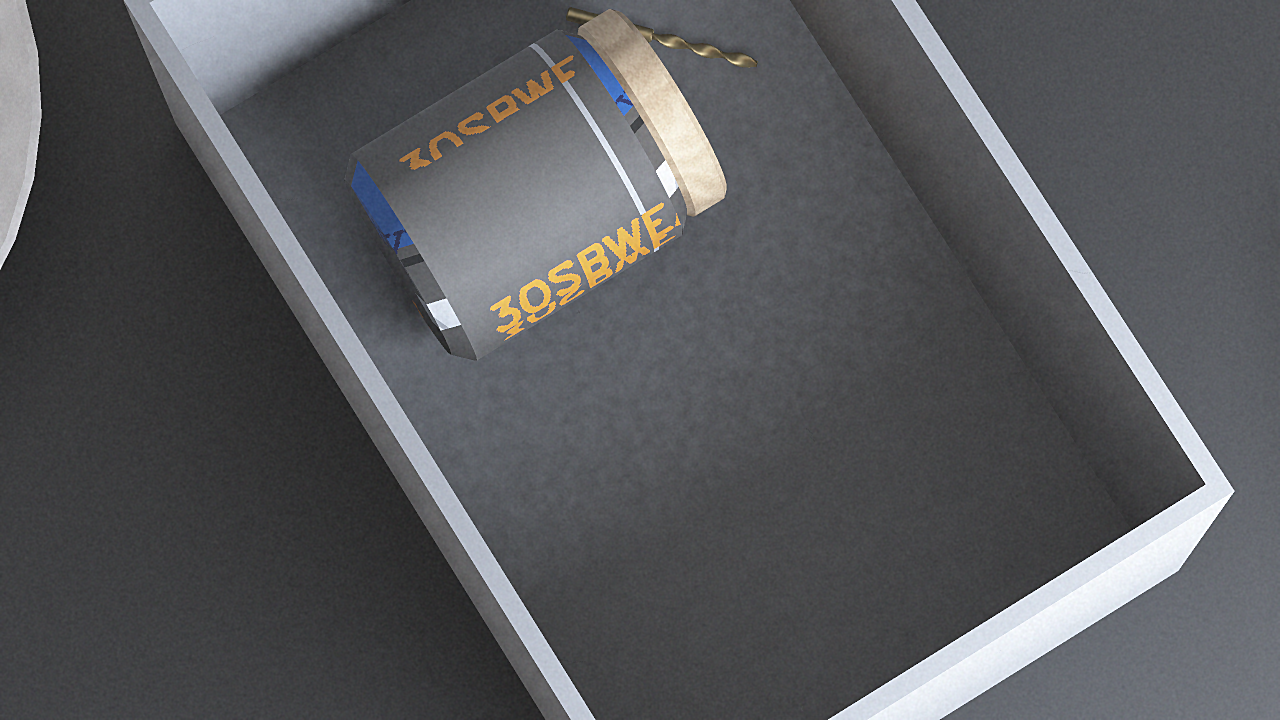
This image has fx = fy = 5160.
Please determine how far apart the jar at x=535, y=183 and the spot at x=90, y=279 are. Give it in metres. Just the number.

0.17

Can you measure the spot at x=777, y=687 to the spot at x=269, y=264? Give it in metres. Just the number.

0.21

Report the depth value at the spot at x=90, y=279. Give it in metres. Just the number.

1.69

